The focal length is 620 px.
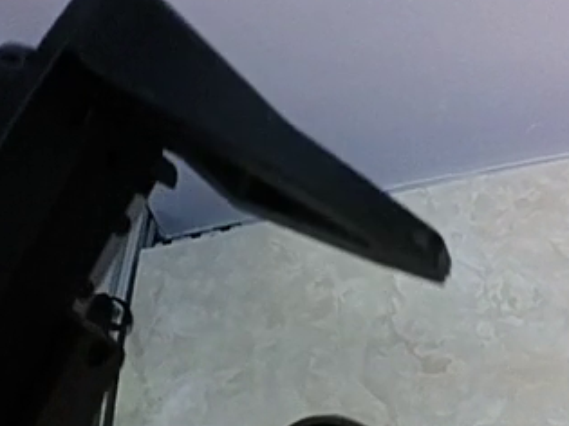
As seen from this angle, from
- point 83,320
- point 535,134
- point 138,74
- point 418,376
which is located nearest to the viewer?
point 138,74

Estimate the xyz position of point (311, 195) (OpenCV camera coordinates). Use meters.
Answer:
(0.004, -0.003, 0.102)

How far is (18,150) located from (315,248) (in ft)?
1.306

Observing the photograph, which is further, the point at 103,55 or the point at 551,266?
the point at 551,266

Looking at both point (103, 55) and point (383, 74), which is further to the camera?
point (383, 74)

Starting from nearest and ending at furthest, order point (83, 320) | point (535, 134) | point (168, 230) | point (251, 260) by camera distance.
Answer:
point (83, 320)
point (251, 260)
point (535, 134)
point (168, 230)

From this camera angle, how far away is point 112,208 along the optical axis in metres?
0.143

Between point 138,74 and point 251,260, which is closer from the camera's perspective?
point 138,74

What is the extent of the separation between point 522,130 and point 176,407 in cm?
39.1

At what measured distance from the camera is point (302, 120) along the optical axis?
54.0cm

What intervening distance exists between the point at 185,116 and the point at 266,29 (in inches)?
15.76

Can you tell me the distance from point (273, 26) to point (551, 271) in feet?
0.935

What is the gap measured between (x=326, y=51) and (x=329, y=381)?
0.264 m

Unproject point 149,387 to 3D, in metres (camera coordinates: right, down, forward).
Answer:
(-0.102, 0.129, 0.441)

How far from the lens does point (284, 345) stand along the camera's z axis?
0.435m

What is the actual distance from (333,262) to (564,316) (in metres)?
0.183

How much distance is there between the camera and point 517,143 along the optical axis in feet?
1.818

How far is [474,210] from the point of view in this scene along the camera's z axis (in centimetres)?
48.3

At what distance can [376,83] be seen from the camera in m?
0.517

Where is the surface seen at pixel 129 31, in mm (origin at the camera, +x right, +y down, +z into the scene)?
(-29, -34, 111)

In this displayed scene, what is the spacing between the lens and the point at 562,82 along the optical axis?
510mm

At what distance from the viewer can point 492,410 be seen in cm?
35.3

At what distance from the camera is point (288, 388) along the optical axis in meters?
0.408
